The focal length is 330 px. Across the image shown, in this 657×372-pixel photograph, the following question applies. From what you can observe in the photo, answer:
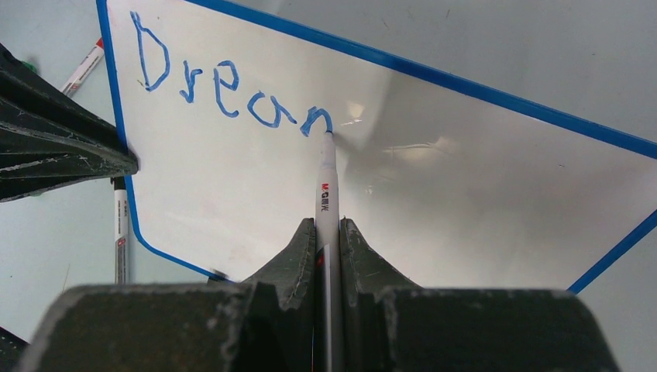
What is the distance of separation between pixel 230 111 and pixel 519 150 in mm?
154

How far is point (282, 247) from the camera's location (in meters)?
0.25

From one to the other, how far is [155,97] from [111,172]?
0.07 m

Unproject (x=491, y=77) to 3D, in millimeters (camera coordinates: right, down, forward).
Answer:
(163, -111, 336)

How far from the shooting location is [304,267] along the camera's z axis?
0.09 metres

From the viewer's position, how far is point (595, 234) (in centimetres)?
17.2

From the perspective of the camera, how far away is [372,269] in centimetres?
8.8

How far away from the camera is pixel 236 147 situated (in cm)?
20.3

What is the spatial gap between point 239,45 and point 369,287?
0.470 feet

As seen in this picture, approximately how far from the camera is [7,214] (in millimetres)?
318

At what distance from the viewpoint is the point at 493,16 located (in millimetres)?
348

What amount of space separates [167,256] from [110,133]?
0.12 metres

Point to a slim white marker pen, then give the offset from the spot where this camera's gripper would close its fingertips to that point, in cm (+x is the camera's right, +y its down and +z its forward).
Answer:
(328, 186), offset (-0.1, -1.8, -0.3)

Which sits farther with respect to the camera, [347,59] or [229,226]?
[229,226]

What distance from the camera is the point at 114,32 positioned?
181 millimetres

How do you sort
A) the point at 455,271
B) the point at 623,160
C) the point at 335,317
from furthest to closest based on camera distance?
the point at 455,271 > the point at 623,160 > the point at 335,317

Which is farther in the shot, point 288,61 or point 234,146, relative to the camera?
point 234,146

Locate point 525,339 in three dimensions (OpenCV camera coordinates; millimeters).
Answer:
(18, 14, 31)
